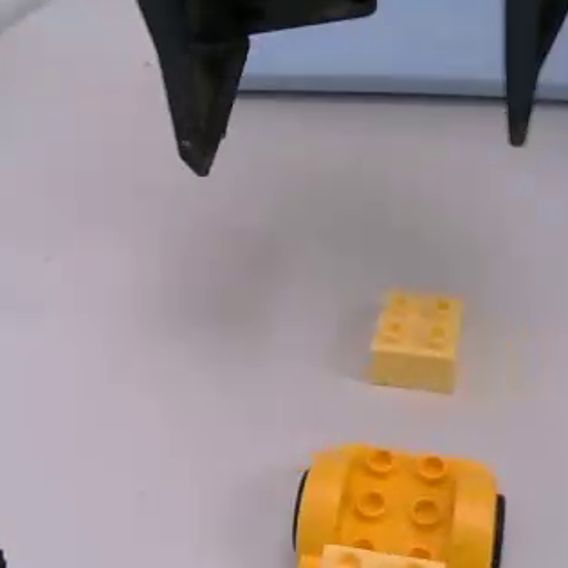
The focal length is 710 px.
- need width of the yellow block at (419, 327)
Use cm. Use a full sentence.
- The width across the yellow block at (419, 327) works out to 3.1 centimetres.
